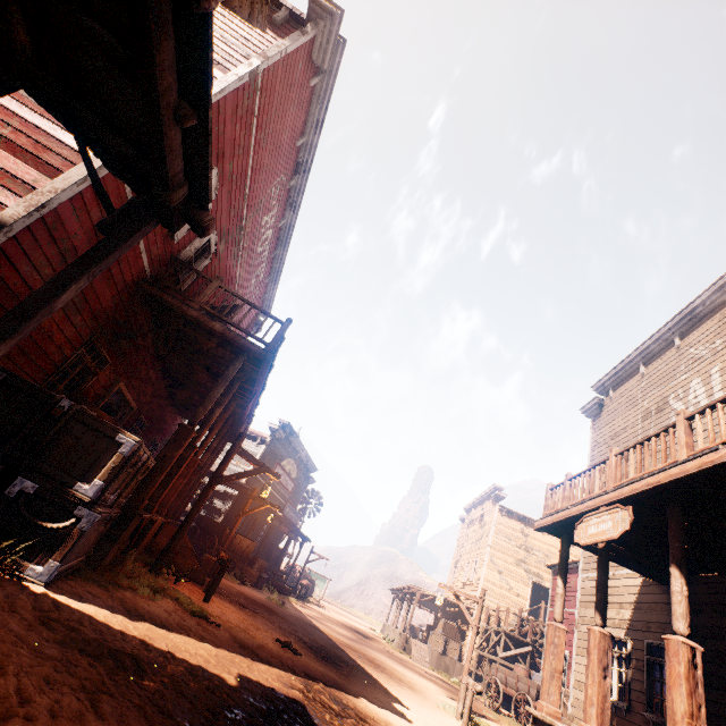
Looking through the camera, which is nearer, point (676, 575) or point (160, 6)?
point (160, 6)

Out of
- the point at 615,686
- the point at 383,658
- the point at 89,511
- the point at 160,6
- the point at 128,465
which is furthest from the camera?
the point at 383,658

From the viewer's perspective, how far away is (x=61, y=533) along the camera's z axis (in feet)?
14.1

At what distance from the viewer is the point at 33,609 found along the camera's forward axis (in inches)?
137

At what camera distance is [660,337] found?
1290 centimetres

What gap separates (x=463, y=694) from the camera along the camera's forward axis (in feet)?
30.3

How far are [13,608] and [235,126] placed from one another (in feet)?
28.8

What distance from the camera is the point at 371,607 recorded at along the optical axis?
205 ft

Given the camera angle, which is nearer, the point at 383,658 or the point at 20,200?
the point at 20,200

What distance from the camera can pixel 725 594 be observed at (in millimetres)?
7629

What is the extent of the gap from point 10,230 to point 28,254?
513 mm

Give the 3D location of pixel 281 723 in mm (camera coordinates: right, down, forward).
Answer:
(-840, 3730, 3760)

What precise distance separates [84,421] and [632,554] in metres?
11.6

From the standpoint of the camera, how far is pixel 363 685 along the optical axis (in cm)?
751

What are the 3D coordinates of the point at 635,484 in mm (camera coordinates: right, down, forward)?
(4850, 2168, 6453)

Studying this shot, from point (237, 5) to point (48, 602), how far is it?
330 inches

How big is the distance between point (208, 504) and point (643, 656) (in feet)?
66.9

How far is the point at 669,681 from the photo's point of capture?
504 centimetres

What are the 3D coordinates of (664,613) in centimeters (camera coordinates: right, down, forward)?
(736, 612, 888)

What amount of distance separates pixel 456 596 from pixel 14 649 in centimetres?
1363

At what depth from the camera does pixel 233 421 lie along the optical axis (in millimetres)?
13969

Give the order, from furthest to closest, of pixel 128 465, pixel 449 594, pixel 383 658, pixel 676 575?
pixel 449 594
pixel 383 658
pixel 676 575
pixel 128 465

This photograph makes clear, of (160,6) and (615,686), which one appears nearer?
(160,6)
